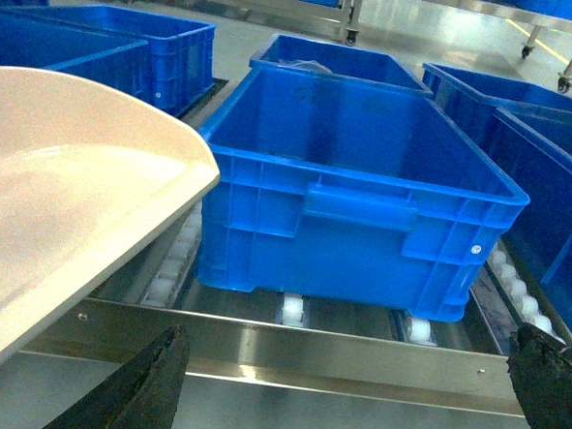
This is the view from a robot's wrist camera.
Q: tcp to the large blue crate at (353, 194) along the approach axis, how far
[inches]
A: 9.9 in
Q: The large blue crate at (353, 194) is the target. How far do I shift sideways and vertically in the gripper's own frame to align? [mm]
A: right: 31 mm and down: 72 mm
